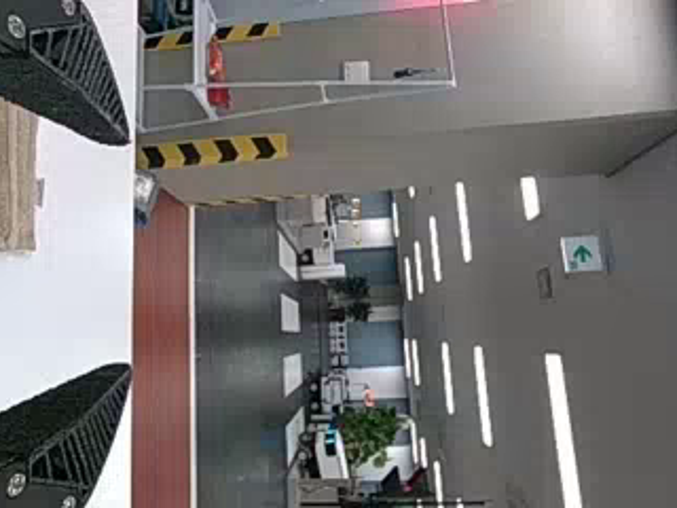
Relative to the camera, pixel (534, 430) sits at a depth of 453.4 centimeters.
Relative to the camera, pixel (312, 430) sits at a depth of 876.5 centimeters.
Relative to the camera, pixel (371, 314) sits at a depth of 1221.9 centimeters.
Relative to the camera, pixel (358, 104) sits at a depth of 222.3 centimeters.
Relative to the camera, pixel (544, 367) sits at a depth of 417.3 centimeters.
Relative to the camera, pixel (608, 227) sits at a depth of 297.8 centimeters.
